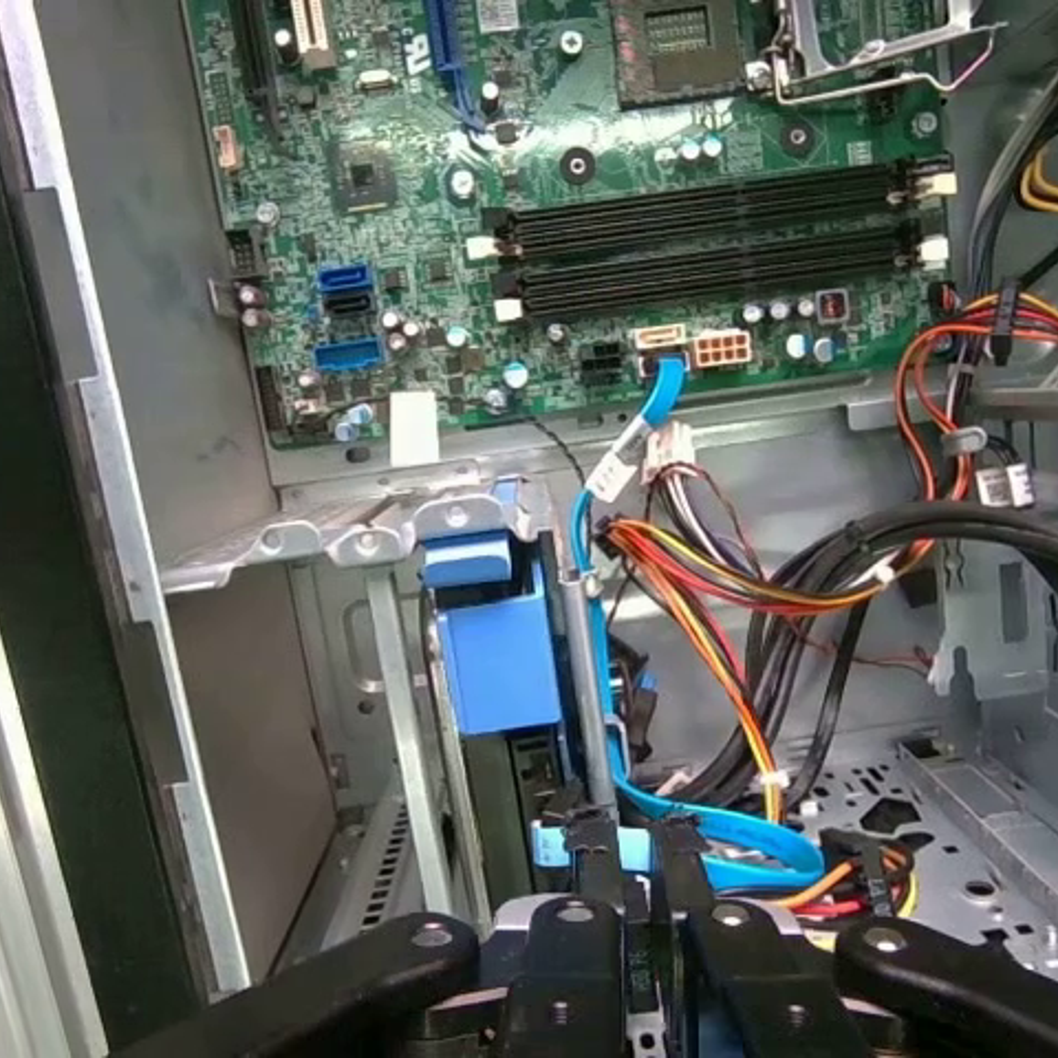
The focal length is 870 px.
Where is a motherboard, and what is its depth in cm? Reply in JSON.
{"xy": [490, 203], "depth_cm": 30.0}
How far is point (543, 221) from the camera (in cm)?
29.7
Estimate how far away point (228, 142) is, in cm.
29.1
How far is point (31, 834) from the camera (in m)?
0.348
